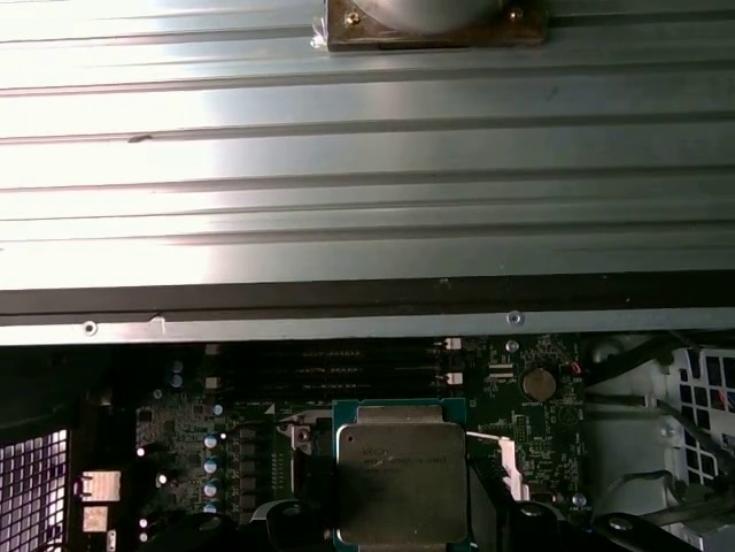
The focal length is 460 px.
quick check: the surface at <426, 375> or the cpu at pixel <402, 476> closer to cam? the cpu at pixel <402, 476>
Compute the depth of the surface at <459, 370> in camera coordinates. ~10.7 inches
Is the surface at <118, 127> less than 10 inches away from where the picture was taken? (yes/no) no
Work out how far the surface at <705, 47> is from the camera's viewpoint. ~13.2 inches
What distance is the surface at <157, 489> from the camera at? ~11.2 inches
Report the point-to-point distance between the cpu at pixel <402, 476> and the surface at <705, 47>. ~15.4 inches
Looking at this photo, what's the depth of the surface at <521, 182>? ~12.9 inches
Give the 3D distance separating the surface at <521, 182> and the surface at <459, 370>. ~5.8 inches
